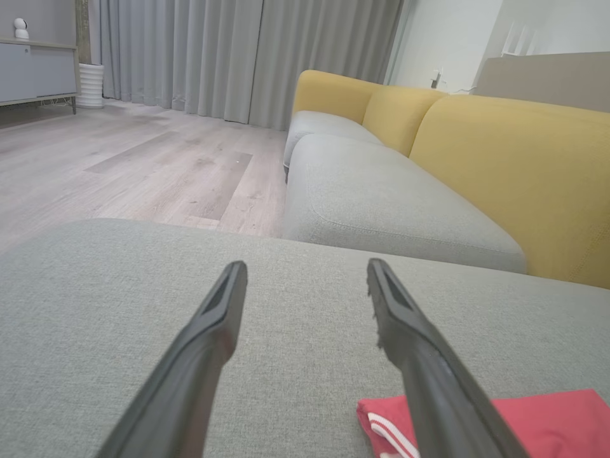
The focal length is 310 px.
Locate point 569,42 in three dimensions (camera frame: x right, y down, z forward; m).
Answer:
(1.219, -0.864, 1.399)

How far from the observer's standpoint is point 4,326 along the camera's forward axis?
9.47 inches

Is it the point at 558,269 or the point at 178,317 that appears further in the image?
the point at 558,269

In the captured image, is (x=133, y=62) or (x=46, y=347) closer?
(x=46, y=347)

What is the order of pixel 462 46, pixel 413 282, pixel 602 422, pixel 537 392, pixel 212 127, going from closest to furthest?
pixel 602 422, pixel 537 392, pixel 413 282, pixel 462 46, pixel 212 127

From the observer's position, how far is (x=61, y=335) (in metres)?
0.24

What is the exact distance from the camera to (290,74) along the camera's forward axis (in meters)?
3.51

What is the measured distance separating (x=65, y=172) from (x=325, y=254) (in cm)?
155.1

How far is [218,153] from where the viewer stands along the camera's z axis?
224.7cm

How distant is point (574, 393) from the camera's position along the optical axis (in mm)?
251

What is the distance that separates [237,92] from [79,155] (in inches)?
88.71

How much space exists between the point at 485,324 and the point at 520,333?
4.1cm

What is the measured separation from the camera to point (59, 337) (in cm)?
23.9

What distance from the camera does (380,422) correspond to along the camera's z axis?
19.3 cm

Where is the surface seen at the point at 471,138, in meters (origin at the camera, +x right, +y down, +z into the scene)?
(0.610, -0.331, 1.143)

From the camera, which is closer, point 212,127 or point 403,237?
point 403,237

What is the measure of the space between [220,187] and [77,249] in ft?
4.33

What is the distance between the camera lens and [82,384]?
0.21 meters

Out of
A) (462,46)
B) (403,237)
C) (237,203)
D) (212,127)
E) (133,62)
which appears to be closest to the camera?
(403,237)

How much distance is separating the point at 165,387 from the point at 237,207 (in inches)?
56.18

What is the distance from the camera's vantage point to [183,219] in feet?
4.08

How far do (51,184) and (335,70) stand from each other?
120.67 inches

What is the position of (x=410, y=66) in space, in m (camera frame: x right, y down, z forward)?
(0.939, -1.450, 2.801)
